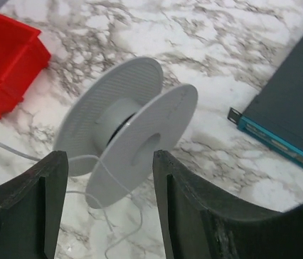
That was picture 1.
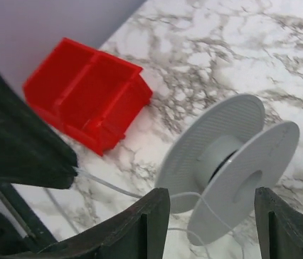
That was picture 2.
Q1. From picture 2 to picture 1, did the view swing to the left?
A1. no

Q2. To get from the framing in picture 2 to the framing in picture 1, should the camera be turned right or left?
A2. right

